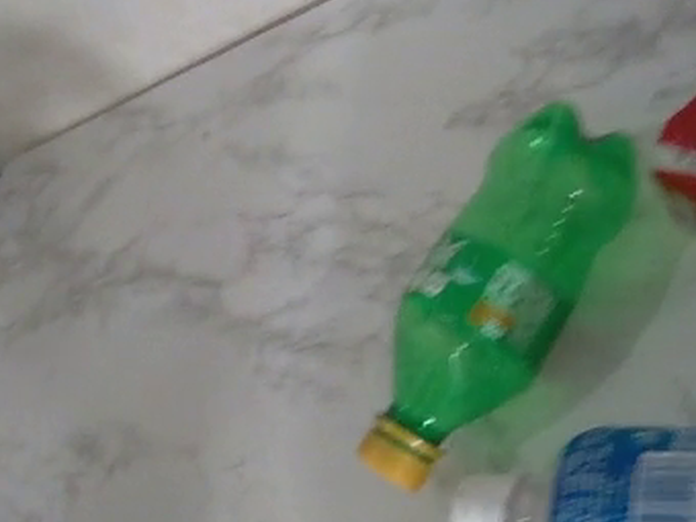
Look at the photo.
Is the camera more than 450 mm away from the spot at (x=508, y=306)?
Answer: No.
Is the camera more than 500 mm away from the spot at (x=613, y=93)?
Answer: No.
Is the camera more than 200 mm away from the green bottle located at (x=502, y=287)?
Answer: Yes.
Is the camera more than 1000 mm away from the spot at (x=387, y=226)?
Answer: No.
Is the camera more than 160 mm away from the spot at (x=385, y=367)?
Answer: Yes.
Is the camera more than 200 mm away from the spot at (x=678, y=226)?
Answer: Yes.
